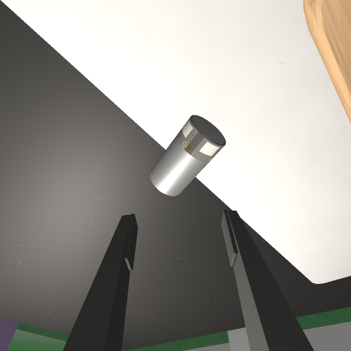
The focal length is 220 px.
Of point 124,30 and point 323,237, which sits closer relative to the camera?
point 124,30

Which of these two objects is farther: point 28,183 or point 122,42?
point 28,183

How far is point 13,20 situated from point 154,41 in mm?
84

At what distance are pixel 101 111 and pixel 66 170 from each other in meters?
0.074

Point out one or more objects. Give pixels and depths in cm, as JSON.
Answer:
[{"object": "battery", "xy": [187, 155], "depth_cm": 15.8}]

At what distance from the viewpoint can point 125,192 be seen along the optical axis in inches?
8.91

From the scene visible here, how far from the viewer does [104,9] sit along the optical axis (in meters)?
0.127

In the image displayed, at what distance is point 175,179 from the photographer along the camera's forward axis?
171mm

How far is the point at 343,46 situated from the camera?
0.123 metres

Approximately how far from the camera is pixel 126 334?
0.566m

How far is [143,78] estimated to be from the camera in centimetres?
15.2

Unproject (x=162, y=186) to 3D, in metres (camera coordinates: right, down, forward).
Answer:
(-0.010, 0.009, 0.177)

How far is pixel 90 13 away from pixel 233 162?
15.2 centimetres

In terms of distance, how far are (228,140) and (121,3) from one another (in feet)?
0.389

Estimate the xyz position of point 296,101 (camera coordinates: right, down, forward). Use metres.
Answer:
(0.091, -0.056, 0.165)

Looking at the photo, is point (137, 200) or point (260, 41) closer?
point (260, 41)

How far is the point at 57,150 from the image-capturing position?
0.191m

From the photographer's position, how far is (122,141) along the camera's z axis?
18.7cm
